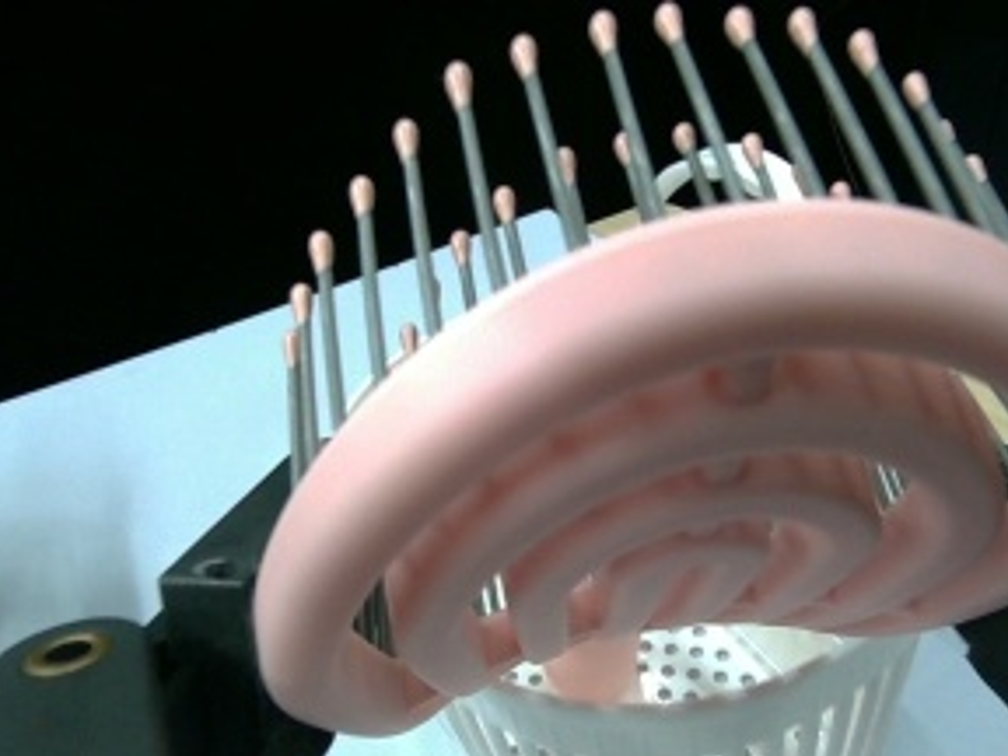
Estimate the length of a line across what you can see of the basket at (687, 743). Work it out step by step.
Real span: about 9.7 cm
Edges: (456, 733), (883, 733)
Span in the image = 883 - 456 = 427 px
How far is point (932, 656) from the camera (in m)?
0.241
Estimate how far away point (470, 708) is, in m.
0.157
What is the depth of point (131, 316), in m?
0.855
